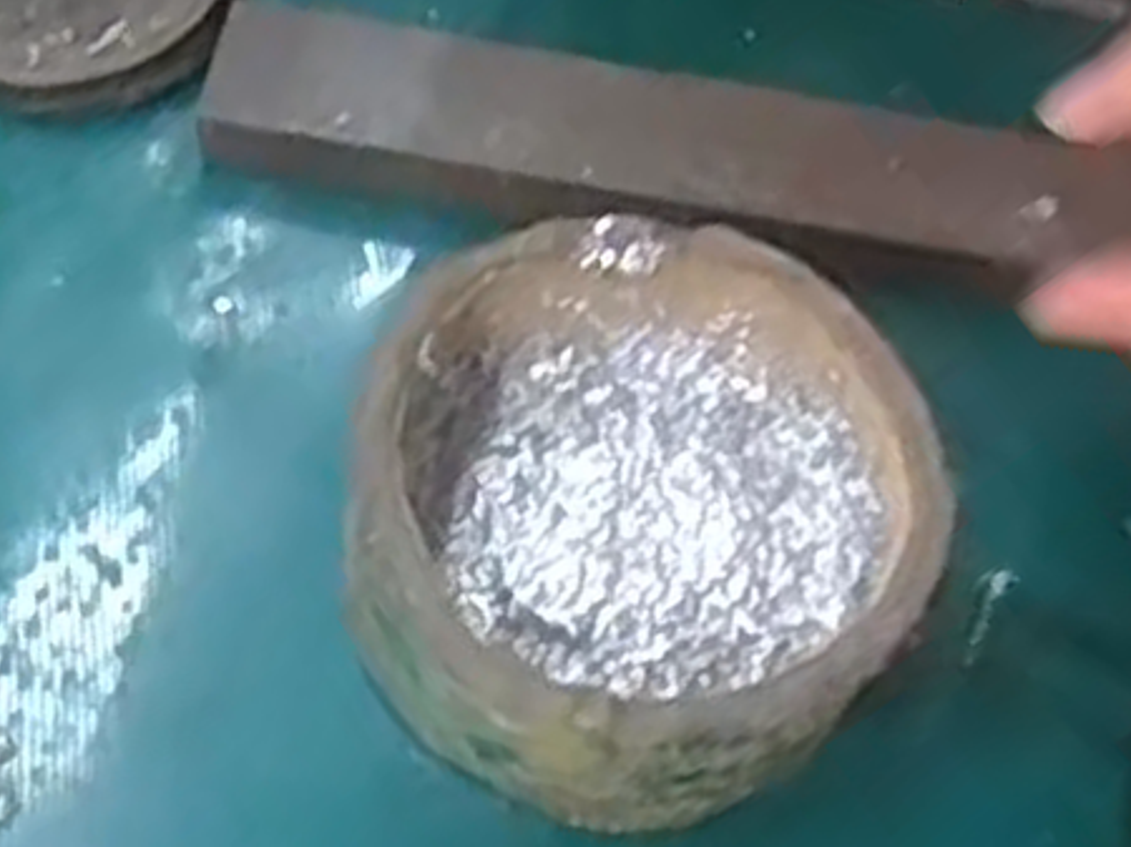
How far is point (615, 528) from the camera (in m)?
0.27
